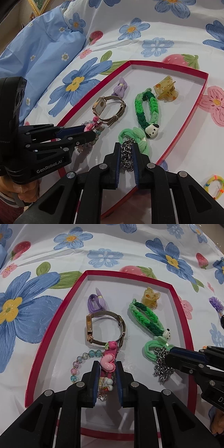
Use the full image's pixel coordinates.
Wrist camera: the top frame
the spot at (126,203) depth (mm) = 91
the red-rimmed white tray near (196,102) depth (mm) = 104
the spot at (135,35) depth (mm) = 329
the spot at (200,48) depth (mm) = 175
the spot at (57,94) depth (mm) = 386
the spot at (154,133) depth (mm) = 127
